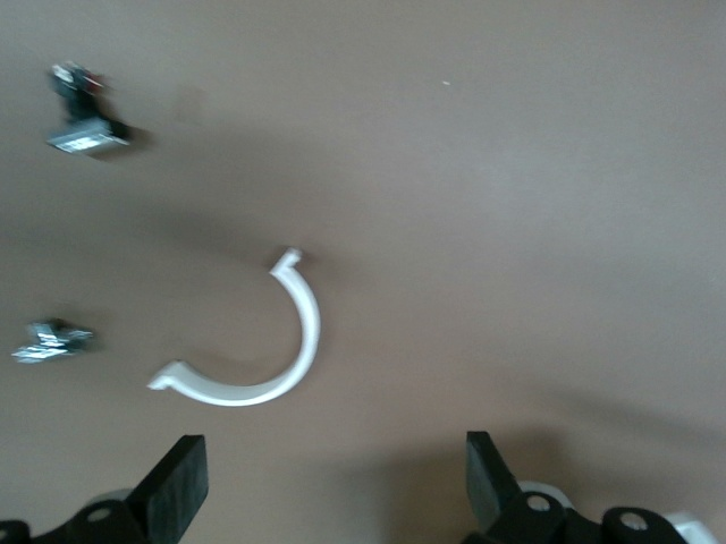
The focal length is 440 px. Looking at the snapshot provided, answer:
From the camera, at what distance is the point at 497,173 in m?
0.390

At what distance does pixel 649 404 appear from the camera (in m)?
0.467

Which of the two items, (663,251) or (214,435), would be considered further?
(214,435)

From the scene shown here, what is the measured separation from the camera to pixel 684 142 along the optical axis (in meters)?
0.386

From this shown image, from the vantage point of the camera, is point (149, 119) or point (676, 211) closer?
point (149, 119)

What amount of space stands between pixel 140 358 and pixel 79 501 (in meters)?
0.201

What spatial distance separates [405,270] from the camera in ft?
1.361

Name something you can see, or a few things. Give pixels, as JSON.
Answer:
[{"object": "ring", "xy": [263, 392]}]

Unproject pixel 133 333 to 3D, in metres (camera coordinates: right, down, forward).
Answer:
(-0.228, 0.056, 0.427)

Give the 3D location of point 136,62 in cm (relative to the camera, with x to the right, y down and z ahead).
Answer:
(-18.8, -17.5, 35.6)

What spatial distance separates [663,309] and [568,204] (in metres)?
0.152

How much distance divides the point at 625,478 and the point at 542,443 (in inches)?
4.45

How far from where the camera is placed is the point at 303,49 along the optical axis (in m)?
0.356

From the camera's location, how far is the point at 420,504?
0.500 m

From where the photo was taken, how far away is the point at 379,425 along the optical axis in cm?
46.6

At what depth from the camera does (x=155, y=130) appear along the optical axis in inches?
14.64

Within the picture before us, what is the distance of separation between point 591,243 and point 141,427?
0.491m
